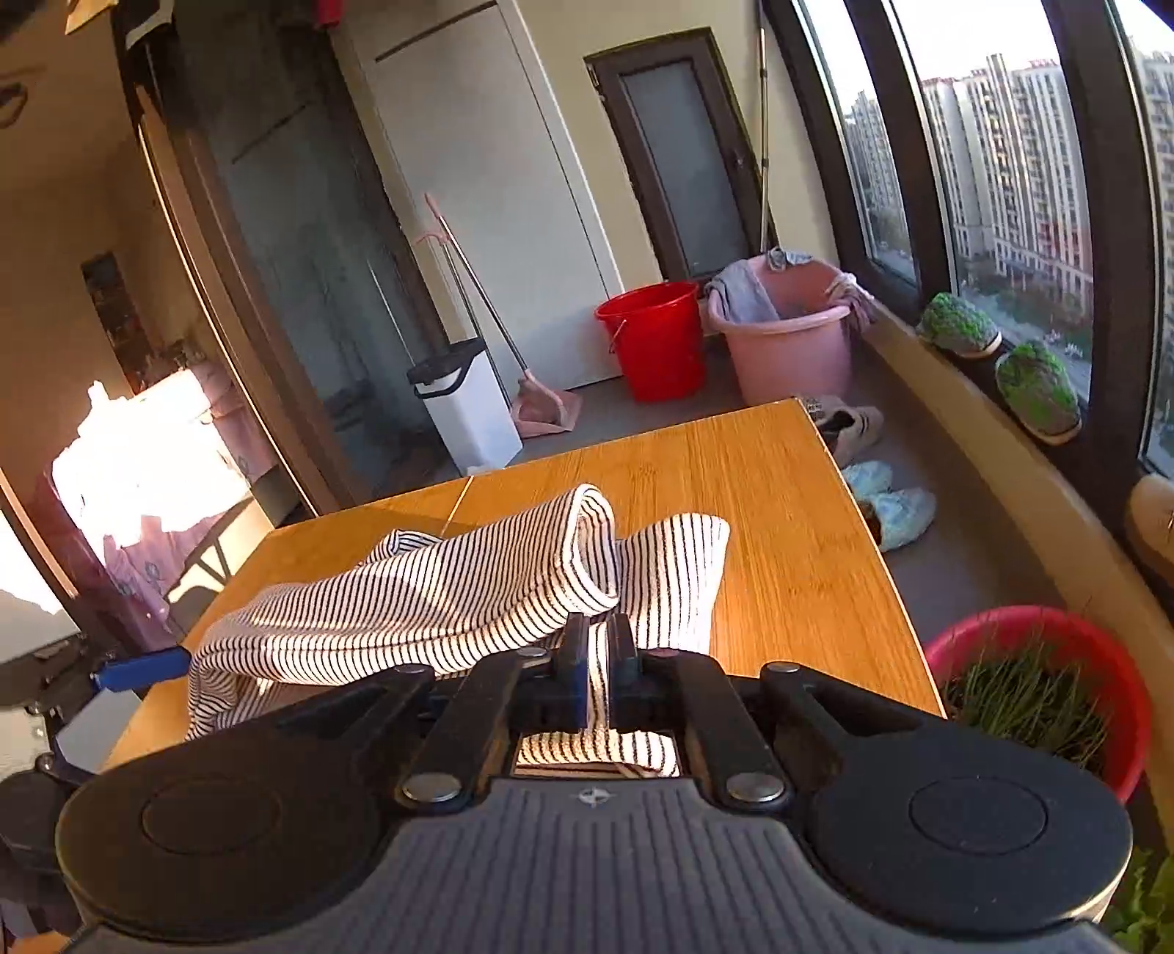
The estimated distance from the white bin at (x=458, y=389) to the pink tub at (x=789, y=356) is 0.9 m.
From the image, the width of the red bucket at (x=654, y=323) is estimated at 0.3 m.
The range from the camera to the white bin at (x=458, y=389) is 1.5 m.
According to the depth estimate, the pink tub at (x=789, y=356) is 1.3 m from the camera.
